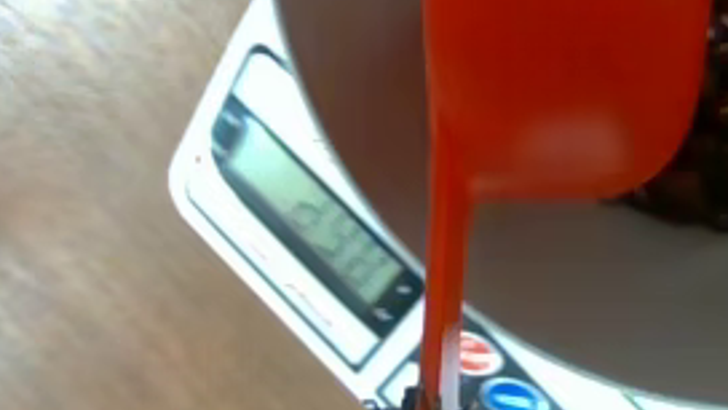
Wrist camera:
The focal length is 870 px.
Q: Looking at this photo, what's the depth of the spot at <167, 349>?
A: 0.281 m
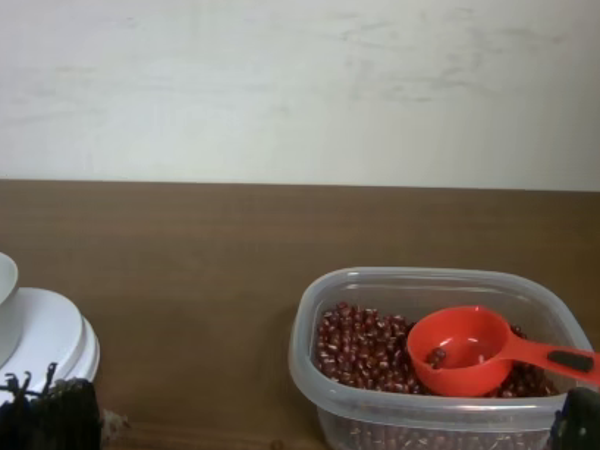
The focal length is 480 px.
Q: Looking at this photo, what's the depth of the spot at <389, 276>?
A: 0.312 m
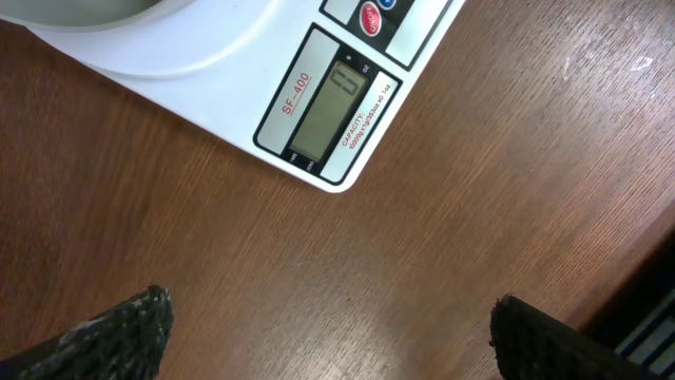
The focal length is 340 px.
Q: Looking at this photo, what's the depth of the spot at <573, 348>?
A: 0.066 m
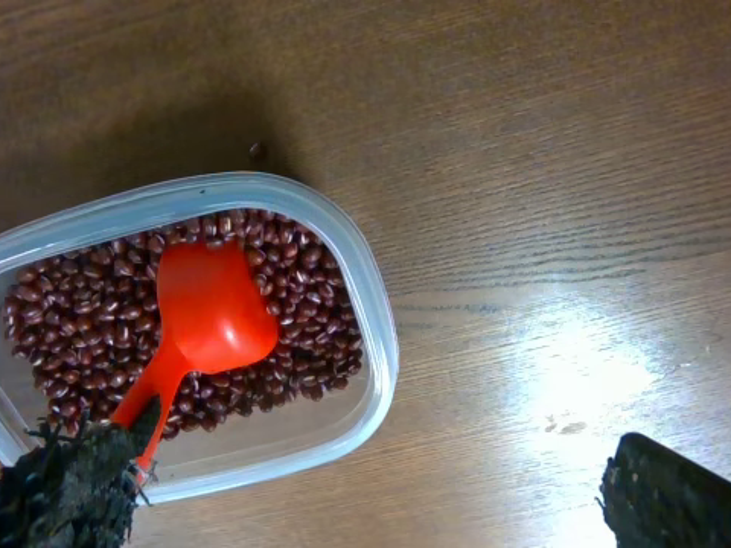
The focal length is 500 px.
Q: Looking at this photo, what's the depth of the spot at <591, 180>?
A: 0.228 m
